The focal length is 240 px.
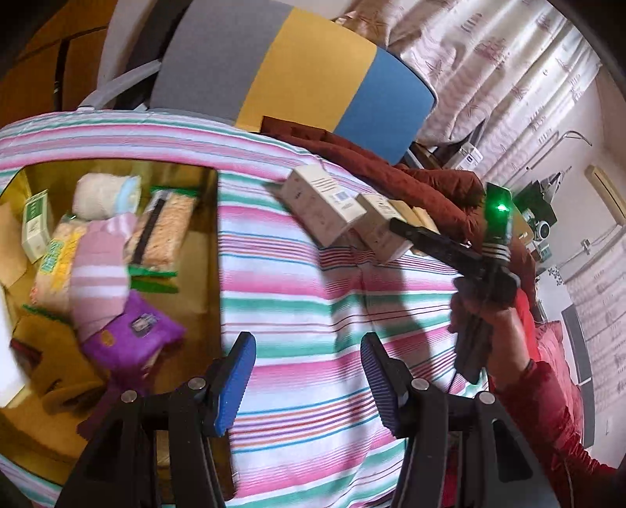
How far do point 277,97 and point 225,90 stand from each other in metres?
0.20

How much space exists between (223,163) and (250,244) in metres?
0.14

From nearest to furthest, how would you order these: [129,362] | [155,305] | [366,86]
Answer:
[129,362]
[155,305]
[366,86]

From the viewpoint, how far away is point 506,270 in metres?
0.17

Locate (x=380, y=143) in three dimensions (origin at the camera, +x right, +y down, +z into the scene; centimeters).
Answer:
(32.4, -57.4, 92.3)

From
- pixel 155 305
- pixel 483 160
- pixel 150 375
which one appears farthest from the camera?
pixel 483 160

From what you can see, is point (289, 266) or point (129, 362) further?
point (289, 266)

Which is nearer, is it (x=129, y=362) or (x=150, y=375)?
(x=129, y=362)

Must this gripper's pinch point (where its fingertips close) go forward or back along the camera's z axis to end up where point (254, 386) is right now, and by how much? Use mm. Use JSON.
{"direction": "forward", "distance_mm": 45}

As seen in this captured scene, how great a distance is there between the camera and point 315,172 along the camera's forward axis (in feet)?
0.95

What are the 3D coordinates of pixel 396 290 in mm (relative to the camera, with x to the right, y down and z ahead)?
(127, 26, 329)

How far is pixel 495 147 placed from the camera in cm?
100.5

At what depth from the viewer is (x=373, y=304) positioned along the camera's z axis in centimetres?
28.6

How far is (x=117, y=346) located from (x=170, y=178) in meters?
0.18

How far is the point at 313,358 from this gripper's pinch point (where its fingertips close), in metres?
0.10

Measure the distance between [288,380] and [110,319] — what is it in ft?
0.50

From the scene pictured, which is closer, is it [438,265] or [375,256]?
[375,256]

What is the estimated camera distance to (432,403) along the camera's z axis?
0.209 feet

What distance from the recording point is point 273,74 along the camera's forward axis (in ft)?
2.11

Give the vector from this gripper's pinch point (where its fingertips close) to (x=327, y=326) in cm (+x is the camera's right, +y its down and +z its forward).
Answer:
(2.0, 2.1, 11.6)

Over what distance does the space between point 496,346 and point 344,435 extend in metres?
0.17

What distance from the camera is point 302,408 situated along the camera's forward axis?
18.1 centimetres

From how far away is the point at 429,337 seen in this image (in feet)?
1.03

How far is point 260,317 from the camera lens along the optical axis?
21.3 cm

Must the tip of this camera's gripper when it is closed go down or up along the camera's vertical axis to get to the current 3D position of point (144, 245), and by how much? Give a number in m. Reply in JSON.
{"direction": "up", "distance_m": 0.058}

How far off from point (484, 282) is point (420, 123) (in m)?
1.05

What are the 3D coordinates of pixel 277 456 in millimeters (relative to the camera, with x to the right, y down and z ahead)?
(-24, 144, 147)
